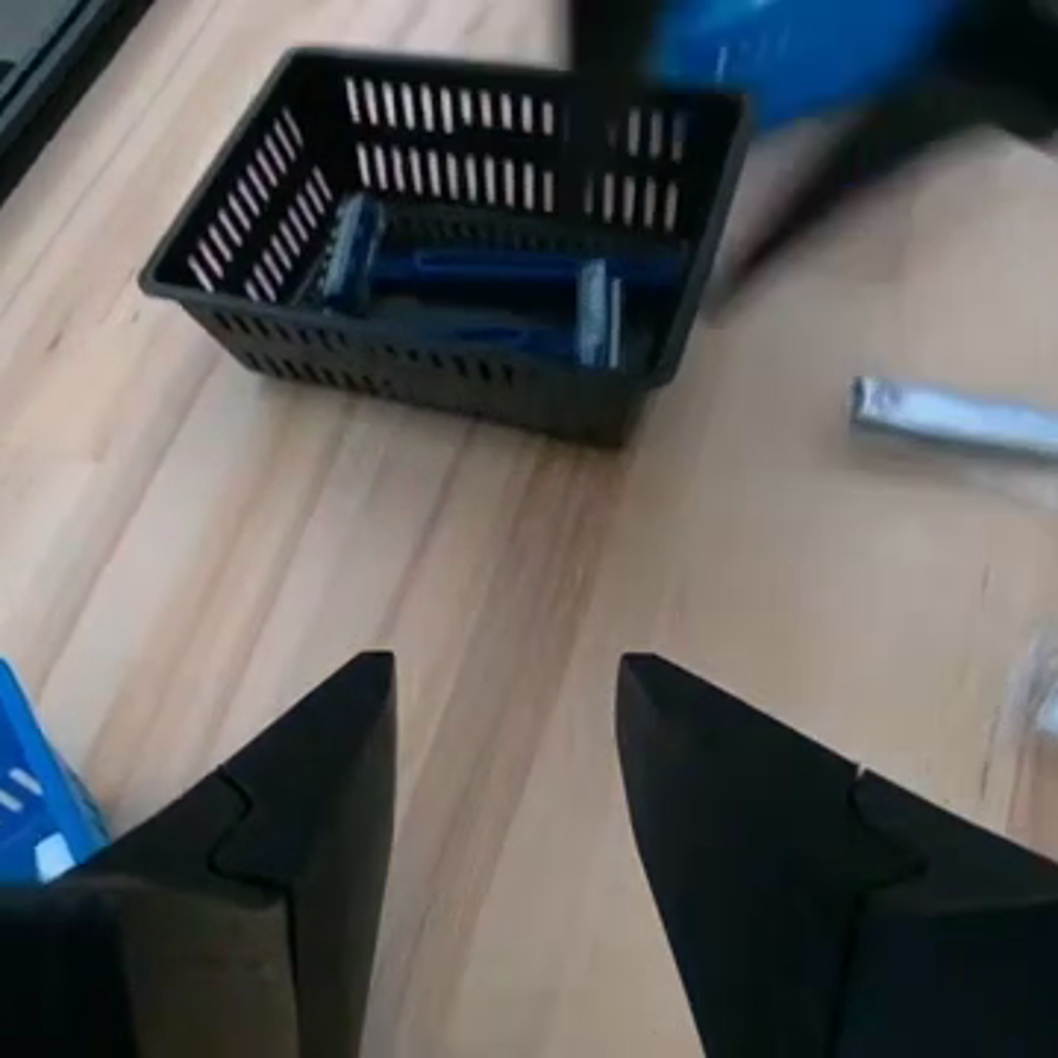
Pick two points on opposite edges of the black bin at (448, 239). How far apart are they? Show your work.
True size ≈ 11.1 cm
Edges: (402, 401), (474, 62)
Size in pixels = √((474 - 402)² + (401 - 62)²) = 347 px
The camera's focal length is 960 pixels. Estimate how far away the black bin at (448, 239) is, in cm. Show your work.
Depth = focal length · true size / size in pixels = 960 · 11.1 / 347 = 30.7 cm
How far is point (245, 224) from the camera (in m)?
0.306
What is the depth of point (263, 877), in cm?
6.1
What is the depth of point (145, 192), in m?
0.375
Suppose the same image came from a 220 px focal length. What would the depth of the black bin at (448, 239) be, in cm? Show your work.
Depth = focal length · true size / size in pixels = 220 · 11.1 / 347 = 7.0 cm
